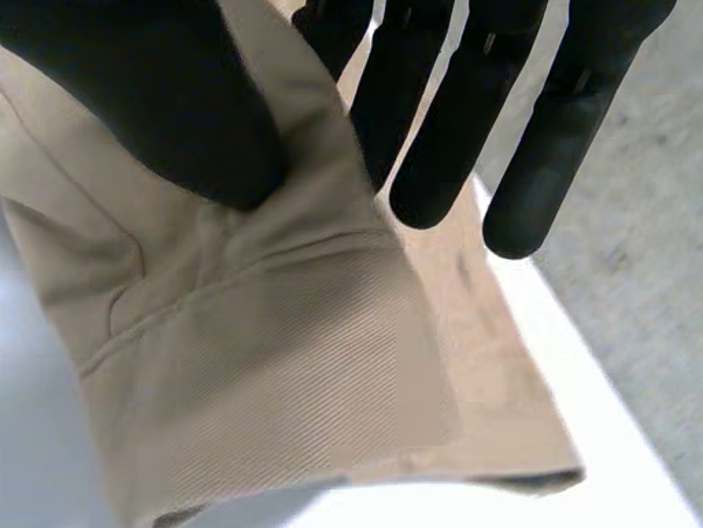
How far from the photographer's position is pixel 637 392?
53.8cm

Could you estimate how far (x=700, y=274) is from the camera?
499 millimetres

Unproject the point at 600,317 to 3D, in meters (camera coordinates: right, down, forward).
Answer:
(0.254, 0.054, 0.552)

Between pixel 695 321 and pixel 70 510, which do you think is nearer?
pixel 70 510

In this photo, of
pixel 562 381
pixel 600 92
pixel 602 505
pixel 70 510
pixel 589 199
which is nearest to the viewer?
pixel 600 92

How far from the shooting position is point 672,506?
482 millimetres

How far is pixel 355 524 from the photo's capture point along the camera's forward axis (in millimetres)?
215

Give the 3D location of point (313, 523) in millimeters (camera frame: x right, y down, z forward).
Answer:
(-14, 95, 201)

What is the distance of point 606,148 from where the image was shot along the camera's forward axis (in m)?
0.54

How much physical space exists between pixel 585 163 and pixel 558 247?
90 millimetres

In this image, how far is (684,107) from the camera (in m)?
0.49

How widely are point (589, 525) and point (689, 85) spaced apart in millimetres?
394

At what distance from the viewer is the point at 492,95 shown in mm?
137

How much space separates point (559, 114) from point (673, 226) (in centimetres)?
46.2

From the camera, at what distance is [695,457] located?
0.51 meters

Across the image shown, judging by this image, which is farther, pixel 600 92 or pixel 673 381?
pixel 673 381

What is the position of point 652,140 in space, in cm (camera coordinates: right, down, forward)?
(28.9, -11.8, 51.2)

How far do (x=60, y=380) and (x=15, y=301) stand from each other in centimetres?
2.9

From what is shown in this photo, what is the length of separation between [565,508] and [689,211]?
315 mm

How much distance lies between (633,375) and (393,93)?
1.662 feet

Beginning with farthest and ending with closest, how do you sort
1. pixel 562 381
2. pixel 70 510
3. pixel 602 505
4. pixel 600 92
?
pixel 562 381
pixel 602 505
pixel 70 510
pixel 600 92

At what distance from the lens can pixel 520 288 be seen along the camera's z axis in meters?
0.51
